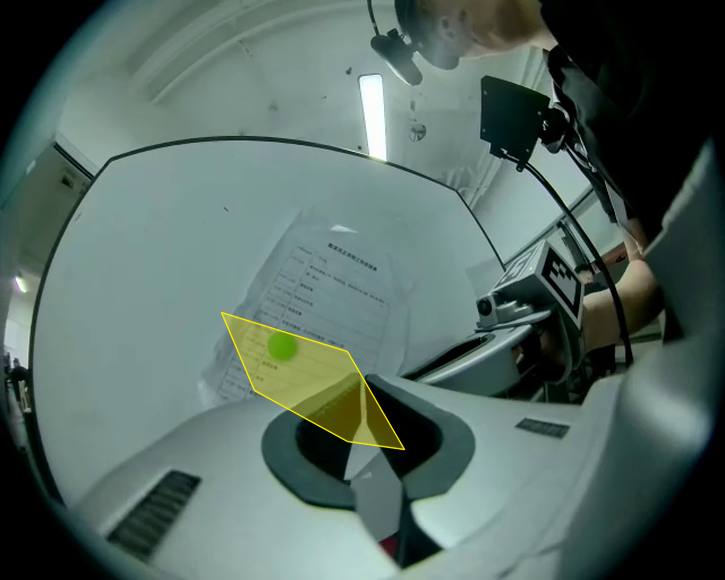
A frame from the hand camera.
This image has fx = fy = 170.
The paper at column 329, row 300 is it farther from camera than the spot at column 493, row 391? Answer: Yes.
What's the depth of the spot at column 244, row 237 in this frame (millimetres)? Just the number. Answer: 195
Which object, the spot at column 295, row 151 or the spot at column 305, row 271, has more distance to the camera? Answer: spot at column 295, row 151
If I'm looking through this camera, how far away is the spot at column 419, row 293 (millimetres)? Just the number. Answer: 276
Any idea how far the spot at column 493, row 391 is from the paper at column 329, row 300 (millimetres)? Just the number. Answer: 184
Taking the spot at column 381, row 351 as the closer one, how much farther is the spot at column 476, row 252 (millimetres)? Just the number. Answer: 229
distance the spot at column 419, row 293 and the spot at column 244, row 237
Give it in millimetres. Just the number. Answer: 275
